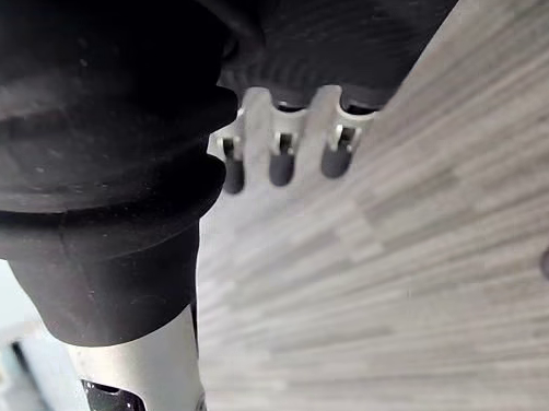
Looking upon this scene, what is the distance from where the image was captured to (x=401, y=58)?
10.6cm

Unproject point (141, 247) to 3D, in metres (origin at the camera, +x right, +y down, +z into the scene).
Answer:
(-0.030, 0.009, 0.072)

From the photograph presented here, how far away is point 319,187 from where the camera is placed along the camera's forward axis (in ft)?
2.597

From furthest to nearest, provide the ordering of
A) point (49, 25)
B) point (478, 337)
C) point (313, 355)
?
point (313, 355) → point (478, 337) → point (49, 25)

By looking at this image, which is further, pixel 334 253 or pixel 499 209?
pixel 334 253

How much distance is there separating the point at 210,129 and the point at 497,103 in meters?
0.573

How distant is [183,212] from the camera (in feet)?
0.253

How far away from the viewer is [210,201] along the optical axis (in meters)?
0.087

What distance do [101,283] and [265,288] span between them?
104.2cm

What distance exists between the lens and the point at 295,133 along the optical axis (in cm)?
14.8

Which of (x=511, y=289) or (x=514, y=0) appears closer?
(x=514, y=0)

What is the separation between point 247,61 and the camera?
0.086 m

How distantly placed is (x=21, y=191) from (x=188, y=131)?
3.4 centimetres

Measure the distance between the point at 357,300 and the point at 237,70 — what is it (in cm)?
80.5

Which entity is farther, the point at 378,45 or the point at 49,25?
the point at 378,45

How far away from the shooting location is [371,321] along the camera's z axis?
81.2cm

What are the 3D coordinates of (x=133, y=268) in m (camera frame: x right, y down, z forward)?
(-0.033, 0.015, 0.075)

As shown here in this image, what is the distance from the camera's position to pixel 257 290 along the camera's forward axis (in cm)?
111.9

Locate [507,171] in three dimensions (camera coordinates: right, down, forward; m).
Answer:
(0.361, -0.053, 0.529)

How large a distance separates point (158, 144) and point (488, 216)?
24.80 inches

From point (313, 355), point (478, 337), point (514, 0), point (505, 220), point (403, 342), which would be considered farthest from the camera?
point (313, 355)

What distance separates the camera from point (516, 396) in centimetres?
62.1

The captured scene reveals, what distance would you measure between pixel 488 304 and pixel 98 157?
2.344ft
